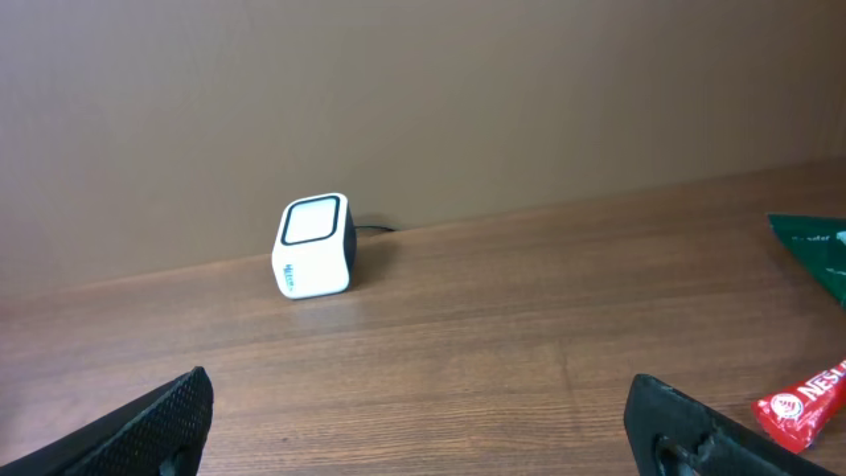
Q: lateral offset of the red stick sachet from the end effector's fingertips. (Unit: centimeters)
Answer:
22.7 cm right
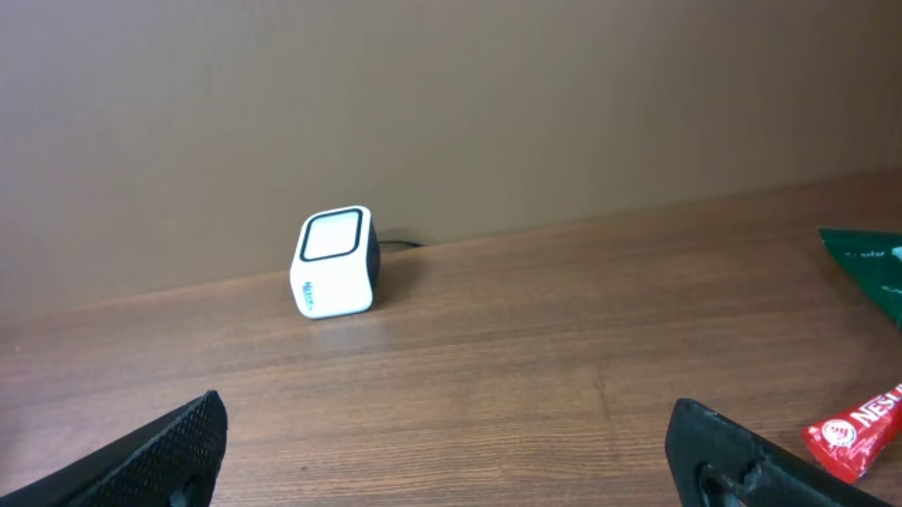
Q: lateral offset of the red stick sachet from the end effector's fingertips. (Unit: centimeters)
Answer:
22.7 cm right
